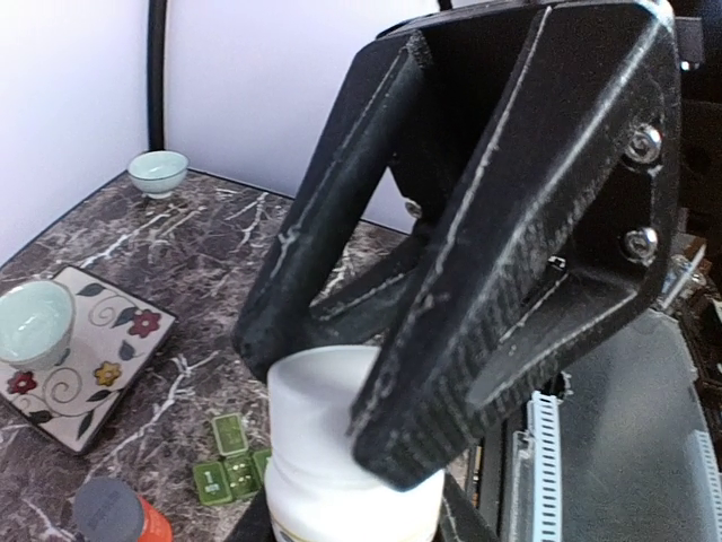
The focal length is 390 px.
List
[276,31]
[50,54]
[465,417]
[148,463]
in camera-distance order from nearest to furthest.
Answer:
[465,417] < [148,463] < [50,54] < [276,31]

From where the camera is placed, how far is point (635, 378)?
51.8 centimetres

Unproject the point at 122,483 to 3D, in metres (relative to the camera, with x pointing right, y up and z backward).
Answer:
(-0.157, -0.144, -0.206)

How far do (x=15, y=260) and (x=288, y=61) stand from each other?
571 millimetres

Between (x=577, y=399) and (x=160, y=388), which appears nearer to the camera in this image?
(x=160, y=388)

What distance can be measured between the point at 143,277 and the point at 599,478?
2.192ft

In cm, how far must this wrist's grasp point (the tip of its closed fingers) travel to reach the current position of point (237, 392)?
34.0

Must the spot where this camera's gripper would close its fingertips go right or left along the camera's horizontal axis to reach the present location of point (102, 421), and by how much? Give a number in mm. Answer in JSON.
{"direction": "left", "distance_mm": 252}

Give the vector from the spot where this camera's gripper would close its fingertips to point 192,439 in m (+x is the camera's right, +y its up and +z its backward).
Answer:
(-0.163, -0.114, -0.252)

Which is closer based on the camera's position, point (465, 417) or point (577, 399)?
point (465, 417)

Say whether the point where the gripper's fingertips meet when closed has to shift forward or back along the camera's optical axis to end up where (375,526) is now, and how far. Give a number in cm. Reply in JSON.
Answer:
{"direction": "back", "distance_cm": 3.5}

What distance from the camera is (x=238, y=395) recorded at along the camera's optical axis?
1.294ft

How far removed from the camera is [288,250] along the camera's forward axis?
6.9 centimetres

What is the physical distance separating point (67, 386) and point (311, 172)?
424 mm

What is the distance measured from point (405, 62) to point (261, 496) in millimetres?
103

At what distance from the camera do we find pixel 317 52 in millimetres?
592

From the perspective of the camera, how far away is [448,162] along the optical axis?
3.58 inches

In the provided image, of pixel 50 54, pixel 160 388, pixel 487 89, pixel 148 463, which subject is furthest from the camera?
pixel 50 54

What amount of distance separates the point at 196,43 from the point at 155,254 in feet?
1.425

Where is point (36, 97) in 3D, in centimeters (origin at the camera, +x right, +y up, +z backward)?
(-49.0, 27.2, -42.0)

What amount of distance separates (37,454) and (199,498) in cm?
18.3

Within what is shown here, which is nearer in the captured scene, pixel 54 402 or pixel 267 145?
pixel 54 402

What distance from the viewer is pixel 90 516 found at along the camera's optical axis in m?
0.181

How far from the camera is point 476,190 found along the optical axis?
4.6 centimetres

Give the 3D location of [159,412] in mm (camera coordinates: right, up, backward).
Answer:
(-201, -147, -355)

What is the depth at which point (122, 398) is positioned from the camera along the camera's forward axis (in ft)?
1.162

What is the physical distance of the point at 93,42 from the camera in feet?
1.584
